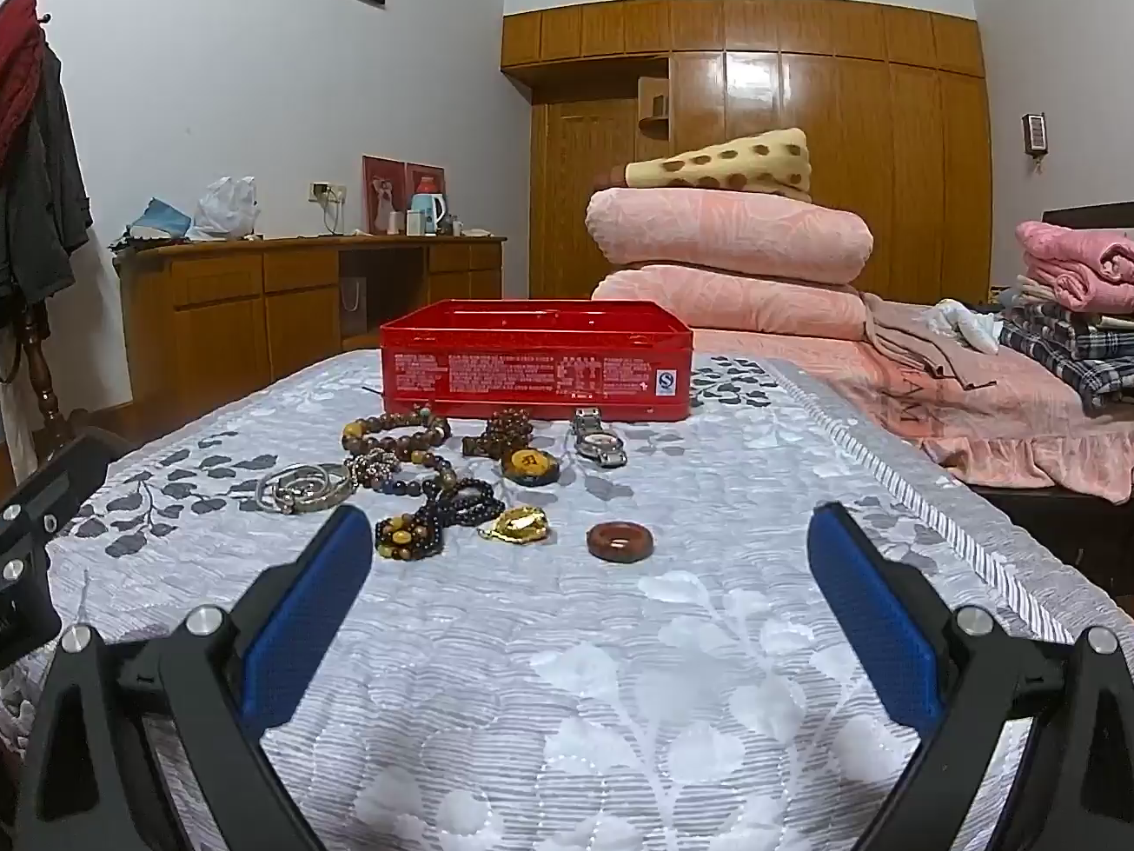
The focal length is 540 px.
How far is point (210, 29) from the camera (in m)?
1.458
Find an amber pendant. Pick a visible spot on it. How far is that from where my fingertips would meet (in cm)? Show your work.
Where the fingertips would meet: pixel (595, 509), depth ≈ 12.9 cm
Amber pendant: pixel (528, 466), depth ≈ 30.6 cm
Forward = object depth - fingertip depth = 30.6 - 12.9 = 17.7 cm
Right of the fingertips ≈ -3.7 cm
Down from the fingertips ≈ 2.4 cm
Straight-line distance = √(forward² + right² + down²) = √(17.7² + (-3.7)² + 2.4²) = 18.2 cm
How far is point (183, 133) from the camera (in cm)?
149.6
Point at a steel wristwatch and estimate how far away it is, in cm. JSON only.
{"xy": [600, 441], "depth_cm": 34.4}
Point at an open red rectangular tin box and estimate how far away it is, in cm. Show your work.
Location: (537, 361)
Edge pixels: (380, 358), (690, 362)
Size in the image = √((690 - 380)² + (362 - 358)²) = 310 px
True size ≈ 24.0 cm
Depth = focal length · true size / size in the image = 540 · 24.0 / 310 = 41.8 cm
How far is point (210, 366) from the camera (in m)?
1.400
